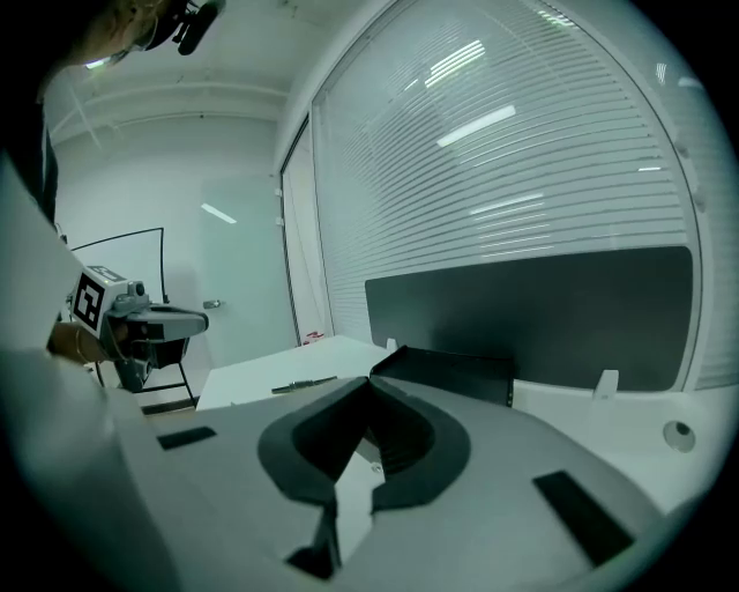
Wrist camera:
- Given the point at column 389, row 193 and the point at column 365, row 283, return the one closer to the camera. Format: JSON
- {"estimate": "point at column 389, row 193"}
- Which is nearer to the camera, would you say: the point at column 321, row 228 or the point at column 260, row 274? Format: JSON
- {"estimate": "point at column 321, row 228"}
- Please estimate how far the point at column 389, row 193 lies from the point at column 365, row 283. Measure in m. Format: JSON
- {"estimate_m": 0.312}
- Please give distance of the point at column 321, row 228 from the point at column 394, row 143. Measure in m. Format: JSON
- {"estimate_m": 0.572}
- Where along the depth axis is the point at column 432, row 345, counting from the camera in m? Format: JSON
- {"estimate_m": 0.427}
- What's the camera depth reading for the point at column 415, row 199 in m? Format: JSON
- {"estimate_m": 0.443}
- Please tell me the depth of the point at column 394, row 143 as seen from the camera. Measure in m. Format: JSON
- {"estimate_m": 0.457}
